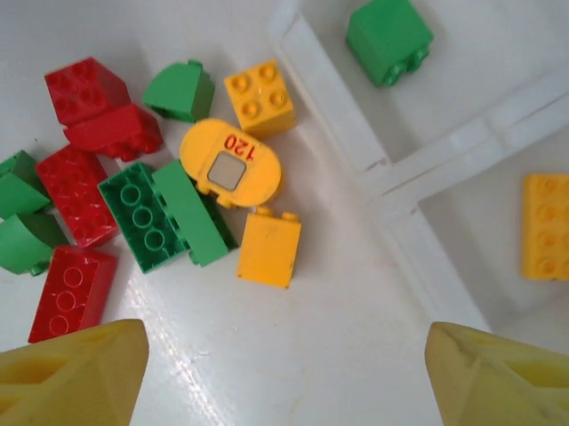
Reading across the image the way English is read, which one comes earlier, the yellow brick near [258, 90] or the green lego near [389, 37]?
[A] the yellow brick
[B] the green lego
A
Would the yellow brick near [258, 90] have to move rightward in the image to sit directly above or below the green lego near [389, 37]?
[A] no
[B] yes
B
